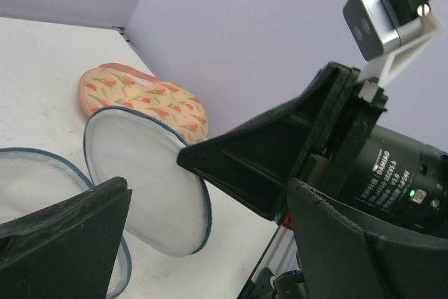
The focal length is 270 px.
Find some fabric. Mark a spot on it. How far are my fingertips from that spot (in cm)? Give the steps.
Where the fingertips would meet: pixel (206, 183), depth ≈ 14.9 cm
Fabric: pixel (111, 87), depth ≈ 54.2 cm
Forward = object depth - fingertip depth = 54.2 - 14.9 = 39.3 cm
Right of the fingertips ≈ -20.5 cm
Down from the fingertips ≈ -14.9 cm
Straight-line distance = √(forward² + right² + down²) = √(39.3² + (-20.5)² + (-14.9)²) = 46.8 cm
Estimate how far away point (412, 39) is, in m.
0.145
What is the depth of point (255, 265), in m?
0.558
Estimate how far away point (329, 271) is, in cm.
9.2
